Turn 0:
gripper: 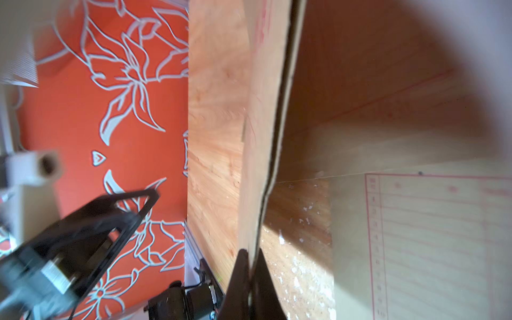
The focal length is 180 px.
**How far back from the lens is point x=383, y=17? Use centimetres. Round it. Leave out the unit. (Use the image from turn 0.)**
14

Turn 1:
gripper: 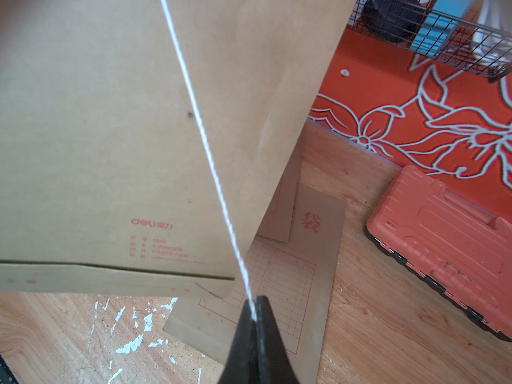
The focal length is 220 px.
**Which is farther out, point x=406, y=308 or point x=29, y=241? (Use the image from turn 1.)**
point x=406, y=308

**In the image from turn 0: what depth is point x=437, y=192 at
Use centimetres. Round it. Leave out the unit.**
12

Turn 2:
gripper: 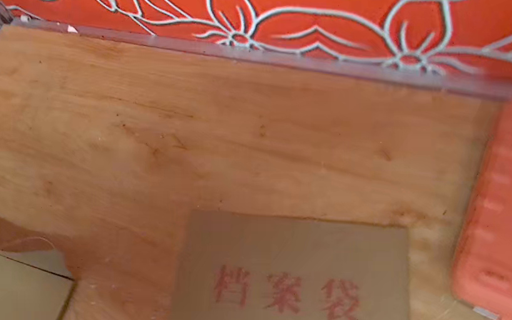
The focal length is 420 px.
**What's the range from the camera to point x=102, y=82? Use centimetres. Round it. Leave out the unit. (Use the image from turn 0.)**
52

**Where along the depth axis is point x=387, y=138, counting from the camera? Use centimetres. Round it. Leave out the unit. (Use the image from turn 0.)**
14

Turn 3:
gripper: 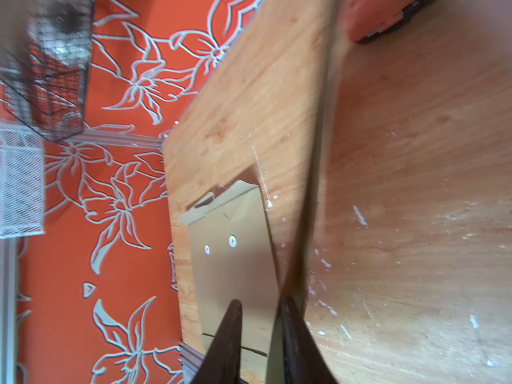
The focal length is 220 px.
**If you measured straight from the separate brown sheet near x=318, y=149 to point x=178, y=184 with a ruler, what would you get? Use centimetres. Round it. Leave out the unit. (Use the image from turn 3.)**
54

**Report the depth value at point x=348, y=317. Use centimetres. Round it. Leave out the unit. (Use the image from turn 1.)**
37

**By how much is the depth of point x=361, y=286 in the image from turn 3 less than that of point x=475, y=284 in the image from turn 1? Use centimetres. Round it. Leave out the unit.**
7

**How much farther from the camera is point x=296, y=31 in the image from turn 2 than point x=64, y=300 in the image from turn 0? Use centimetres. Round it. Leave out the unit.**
40

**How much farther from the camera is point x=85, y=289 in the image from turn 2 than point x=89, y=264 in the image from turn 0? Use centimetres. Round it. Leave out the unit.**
33

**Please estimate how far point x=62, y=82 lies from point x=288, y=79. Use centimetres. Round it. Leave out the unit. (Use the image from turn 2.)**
37

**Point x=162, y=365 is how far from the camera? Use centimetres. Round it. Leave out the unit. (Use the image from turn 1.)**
32

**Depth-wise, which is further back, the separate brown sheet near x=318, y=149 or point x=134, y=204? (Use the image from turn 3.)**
point x=134, y=204

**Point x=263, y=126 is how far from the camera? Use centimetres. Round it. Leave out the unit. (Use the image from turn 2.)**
54

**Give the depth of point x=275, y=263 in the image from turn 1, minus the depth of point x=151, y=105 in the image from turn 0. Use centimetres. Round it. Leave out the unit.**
-19

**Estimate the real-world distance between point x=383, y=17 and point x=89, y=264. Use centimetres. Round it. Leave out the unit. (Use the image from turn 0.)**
32

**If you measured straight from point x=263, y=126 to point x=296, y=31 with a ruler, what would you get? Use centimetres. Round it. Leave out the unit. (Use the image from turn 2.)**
13

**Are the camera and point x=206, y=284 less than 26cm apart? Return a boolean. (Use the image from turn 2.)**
False

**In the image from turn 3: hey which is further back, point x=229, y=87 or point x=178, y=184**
point x=178, y=184

